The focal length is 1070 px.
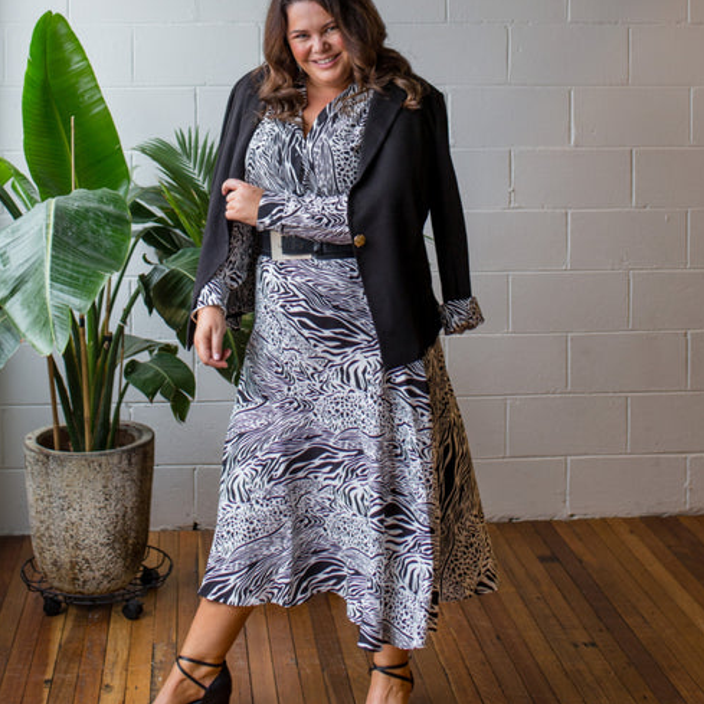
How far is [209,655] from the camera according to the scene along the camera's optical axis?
2.09 m

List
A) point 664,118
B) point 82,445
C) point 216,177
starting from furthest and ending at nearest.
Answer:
1. point 664,118
2. point 82,445
3. point 216,177

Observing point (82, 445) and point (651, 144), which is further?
point (651, 144)

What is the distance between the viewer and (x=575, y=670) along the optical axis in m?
2.41

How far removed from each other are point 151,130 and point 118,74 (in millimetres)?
182

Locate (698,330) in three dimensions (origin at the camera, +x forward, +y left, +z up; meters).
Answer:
(3.34, -1.08, 0.07)

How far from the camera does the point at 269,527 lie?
2059mm

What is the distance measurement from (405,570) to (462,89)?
164 cm

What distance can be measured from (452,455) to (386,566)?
0.26 m

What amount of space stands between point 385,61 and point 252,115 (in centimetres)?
27

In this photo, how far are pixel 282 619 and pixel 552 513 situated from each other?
3.57ft

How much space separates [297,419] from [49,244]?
0.57 metres

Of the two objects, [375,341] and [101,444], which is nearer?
[375,341]

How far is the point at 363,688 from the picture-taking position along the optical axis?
2.32m

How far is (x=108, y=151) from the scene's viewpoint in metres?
2.39

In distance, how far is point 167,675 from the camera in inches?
93.2

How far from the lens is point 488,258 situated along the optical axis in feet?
10.6

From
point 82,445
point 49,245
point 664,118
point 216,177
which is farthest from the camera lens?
point 664,118

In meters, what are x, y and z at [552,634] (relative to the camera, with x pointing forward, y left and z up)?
(2.59, -0.48, -0.68)

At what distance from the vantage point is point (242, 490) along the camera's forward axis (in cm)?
204

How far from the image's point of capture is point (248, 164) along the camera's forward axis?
81.3 inches

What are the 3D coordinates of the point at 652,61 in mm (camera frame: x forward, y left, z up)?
(3191, -898, 868)
